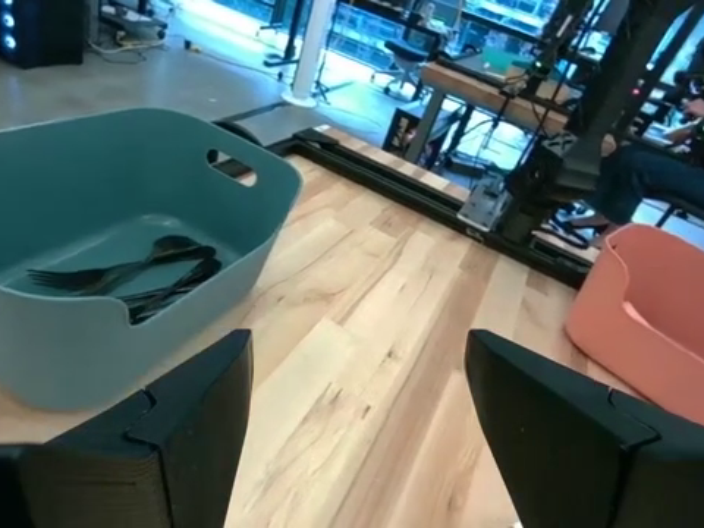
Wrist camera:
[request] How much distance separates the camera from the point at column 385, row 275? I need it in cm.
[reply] Roughly 55.8 centimeters.
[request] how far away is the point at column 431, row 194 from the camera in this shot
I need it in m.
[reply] Roughly 0.770 meters.
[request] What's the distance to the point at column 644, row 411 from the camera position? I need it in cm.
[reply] Roughly 7.0 centimeters.
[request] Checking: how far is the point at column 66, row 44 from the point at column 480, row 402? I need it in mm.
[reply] Roughly 3495 millimeters.
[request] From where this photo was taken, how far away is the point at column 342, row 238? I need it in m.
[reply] Roughly 0.594 meters.
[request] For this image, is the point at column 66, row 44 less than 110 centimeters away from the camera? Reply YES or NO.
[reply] NO.
